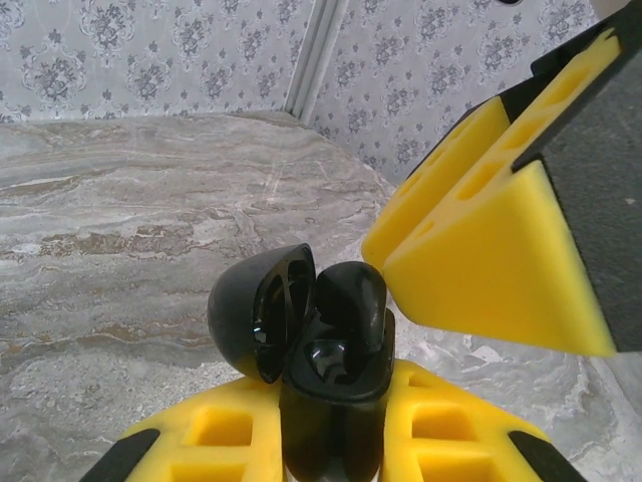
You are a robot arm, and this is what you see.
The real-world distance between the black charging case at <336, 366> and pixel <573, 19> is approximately 63 centimetres.
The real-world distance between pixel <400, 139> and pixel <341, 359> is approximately 67 centimetres.
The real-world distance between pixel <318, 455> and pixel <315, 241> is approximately 37 centimetres.
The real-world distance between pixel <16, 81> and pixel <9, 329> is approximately 32 centimetres.
